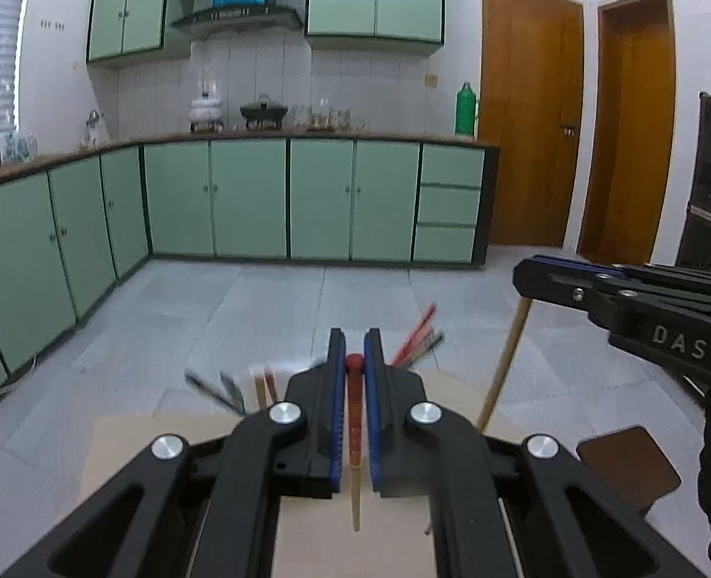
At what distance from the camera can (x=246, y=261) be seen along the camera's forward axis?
227.5cm

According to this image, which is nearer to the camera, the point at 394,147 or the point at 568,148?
the point at 394,147

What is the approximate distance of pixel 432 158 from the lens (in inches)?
77.69

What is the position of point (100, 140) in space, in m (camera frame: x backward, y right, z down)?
(-2.024, -1.777, -0.978)

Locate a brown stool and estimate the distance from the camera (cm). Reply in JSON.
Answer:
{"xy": [627, 465], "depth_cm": 64.5}

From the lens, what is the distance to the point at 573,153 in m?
2.48

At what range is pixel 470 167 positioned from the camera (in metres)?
1.99

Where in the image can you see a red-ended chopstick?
(353, 437)

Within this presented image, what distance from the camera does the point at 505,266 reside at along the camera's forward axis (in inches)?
93.84

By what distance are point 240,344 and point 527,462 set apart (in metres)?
1.53

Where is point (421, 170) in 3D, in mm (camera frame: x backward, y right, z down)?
(-2005, 372, -655)

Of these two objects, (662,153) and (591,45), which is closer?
(662,153)

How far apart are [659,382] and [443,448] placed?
5.882ft

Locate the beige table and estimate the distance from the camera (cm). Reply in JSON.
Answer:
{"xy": [121, 443], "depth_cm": 40.0}

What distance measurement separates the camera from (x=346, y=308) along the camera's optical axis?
183.2cm

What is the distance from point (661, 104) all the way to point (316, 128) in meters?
2.25

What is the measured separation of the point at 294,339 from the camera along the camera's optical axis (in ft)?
5.13

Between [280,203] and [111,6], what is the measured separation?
1854mm

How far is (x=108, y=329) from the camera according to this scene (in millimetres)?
1469

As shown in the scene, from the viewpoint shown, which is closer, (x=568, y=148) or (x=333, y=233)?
(x=333, y=233)
